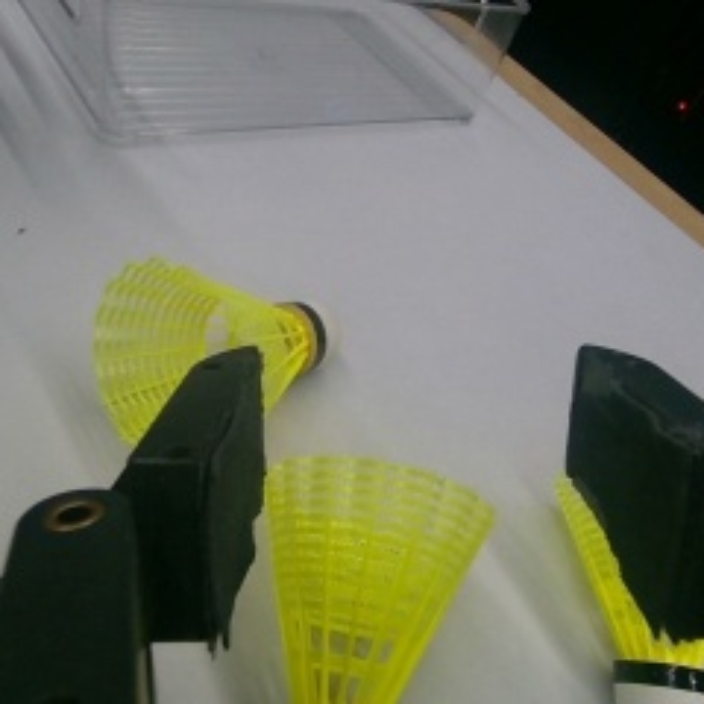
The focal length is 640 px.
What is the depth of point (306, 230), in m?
0.299
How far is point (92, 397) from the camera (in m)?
0.205
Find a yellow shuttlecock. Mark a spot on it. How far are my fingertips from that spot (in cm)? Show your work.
Where the fingertips would meet: at (412, 389), depth ≈ 11.2 cm
Yellow shuttlecock: at (379, 529), depth ≈ 15.0 cm
Forward = object depth - fingertip depth = 15.0 - 11.2 = 3.8 cm
Right of the fingertips ≈ -0.5 cm
Down from the fingertips ≈ 3.5 cm
Straight-line distance = √(forward² + right² + down²) = √(3.8² + (-0.5)² + 3.5²) = 5.2 cm
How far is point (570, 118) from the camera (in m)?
0.541
